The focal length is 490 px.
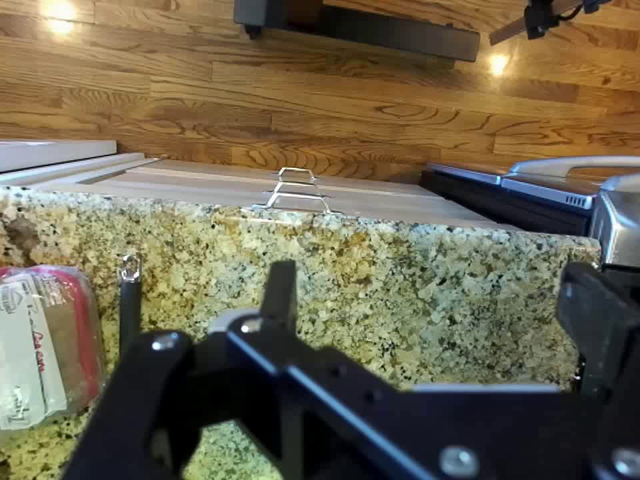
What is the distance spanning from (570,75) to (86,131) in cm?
152.7

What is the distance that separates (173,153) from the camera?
153.4cm

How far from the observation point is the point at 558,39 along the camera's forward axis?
4.997 ft

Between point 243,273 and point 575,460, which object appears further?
point 243,273

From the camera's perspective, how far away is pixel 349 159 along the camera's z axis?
155.4 cm

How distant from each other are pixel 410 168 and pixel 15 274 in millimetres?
1229

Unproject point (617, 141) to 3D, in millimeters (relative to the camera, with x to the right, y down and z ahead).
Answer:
(993, -331, 1596)

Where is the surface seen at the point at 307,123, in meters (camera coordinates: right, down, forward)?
(-0.040, -0.363, 1.528)

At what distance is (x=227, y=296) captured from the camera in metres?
0.613

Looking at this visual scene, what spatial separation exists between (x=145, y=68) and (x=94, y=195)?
103.6 centimetres

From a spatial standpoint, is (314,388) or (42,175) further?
(42,175)

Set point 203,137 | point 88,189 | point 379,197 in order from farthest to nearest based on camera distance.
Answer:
point 203,137 > point 379,197 > point 88,189

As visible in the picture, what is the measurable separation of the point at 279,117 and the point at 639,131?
3.919 feet

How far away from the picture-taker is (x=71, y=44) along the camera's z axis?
57.43 inches

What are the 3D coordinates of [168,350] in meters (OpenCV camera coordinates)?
(-0.032, 0.024, 0.106)

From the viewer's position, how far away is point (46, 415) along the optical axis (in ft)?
1.873

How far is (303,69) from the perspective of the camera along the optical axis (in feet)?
4.905

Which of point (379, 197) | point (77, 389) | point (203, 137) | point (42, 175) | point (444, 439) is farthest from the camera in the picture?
point (203, 137)

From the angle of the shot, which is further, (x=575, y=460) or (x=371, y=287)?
(x=371, y=287)

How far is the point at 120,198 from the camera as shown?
587mm

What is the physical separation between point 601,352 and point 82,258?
0.586 m

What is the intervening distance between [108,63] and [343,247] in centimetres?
121.2

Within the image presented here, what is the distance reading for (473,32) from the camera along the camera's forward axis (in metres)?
1.446
